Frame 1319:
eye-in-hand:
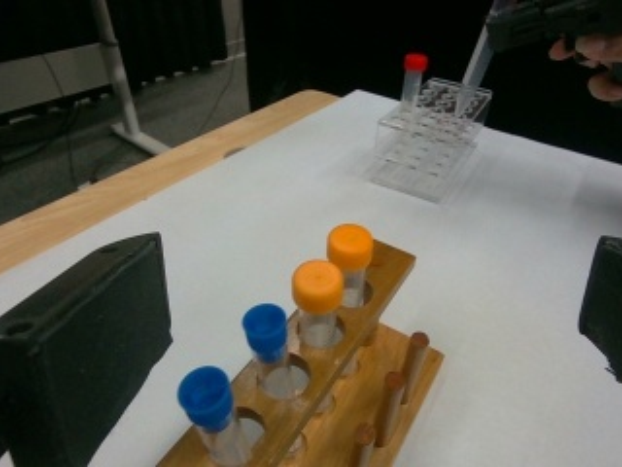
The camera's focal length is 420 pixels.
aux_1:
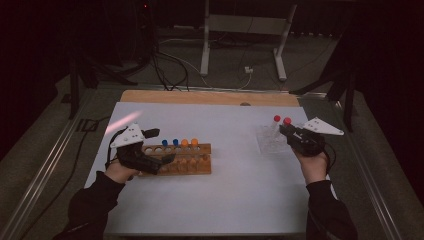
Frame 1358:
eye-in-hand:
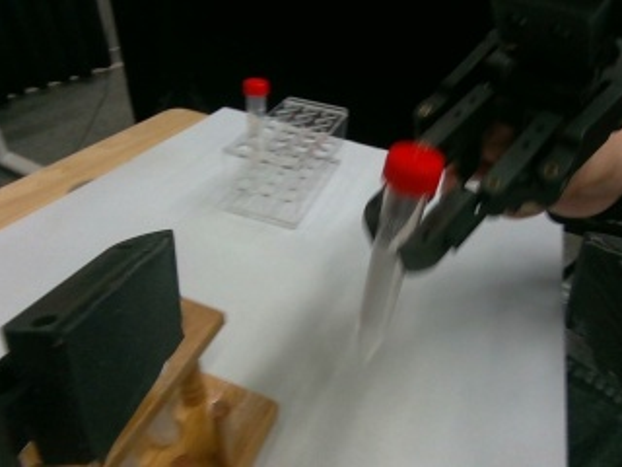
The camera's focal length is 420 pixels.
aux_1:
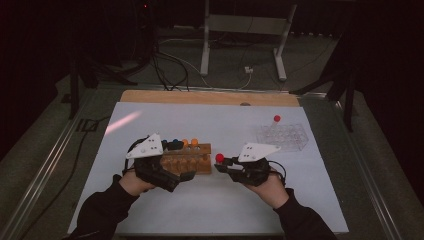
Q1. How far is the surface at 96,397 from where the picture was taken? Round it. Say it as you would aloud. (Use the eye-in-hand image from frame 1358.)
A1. Seven centimetres.

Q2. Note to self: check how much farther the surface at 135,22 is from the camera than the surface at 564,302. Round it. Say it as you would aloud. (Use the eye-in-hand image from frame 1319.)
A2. One hundred eighty centimetres.

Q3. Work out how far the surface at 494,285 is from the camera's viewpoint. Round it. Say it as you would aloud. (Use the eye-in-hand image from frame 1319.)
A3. Thirty-four centimetres.

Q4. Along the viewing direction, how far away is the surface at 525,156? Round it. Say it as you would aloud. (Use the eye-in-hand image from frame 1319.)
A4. Fifty-two centimetres.

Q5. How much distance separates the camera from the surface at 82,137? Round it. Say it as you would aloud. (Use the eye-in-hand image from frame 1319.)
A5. One hundred eighty-eight centimetres.

